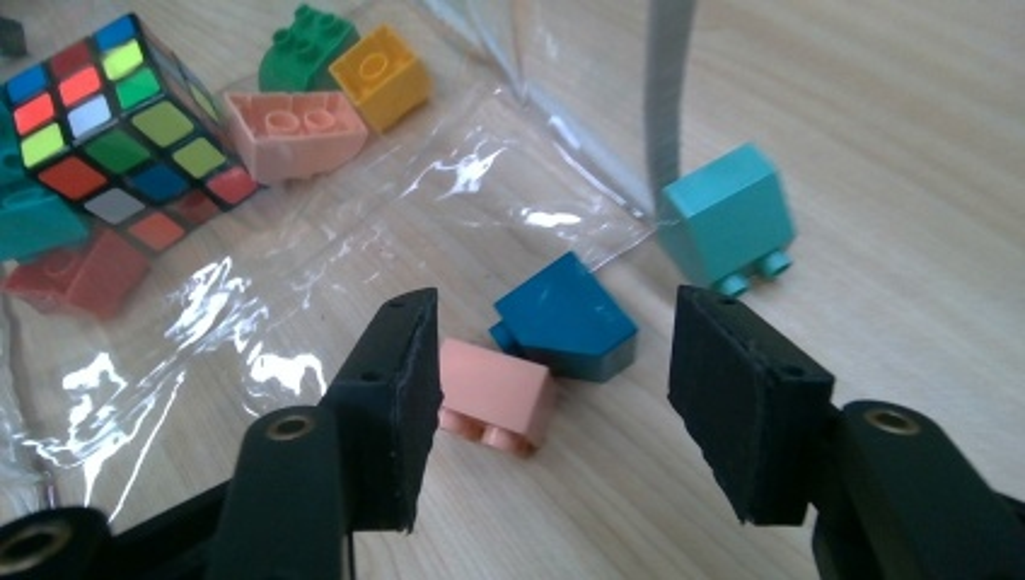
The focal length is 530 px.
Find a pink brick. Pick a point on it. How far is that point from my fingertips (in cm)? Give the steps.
Where the fingertips would meet: at (552, 321), depth ≈ 11.2 cm
Pink brick: at (496, 397), depth ≈ 14.3 cm
Ahead = object depth − fingertip depth = 14.3 − 11.2 = 3.1 cm
Right of the fingertips ≈ -1.3 cm
Down from the fingertips ≈ 2.2 cm
Straight-line distance = √(ahead² + right² + down²) = √(3.1² + (-1.3)² + 2.2²) = 4.0 cm
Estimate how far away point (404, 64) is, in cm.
20.9
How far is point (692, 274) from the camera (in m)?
0.172
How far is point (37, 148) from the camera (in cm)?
17.8
